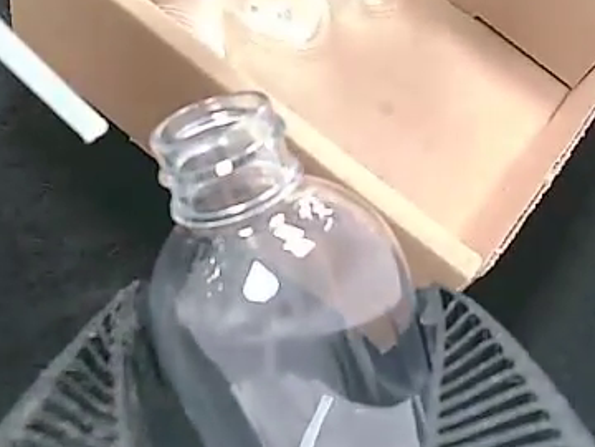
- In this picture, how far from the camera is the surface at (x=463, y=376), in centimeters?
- The surface at (x=463, y=376) sits about 10.5 centimeters away.
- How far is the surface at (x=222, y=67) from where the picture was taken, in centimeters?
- The camera is 18.8 centimeters from the surface at (x=222, y=67).
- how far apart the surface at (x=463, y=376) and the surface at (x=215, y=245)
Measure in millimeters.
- It's about 41 millimeters.
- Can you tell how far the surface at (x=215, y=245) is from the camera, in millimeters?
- It's 114 millimeters away.
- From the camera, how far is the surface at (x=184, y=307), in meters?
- Roughly 0.117 meters from the viewpoint.
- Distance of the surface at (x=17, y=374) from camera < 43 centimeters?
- Yes.
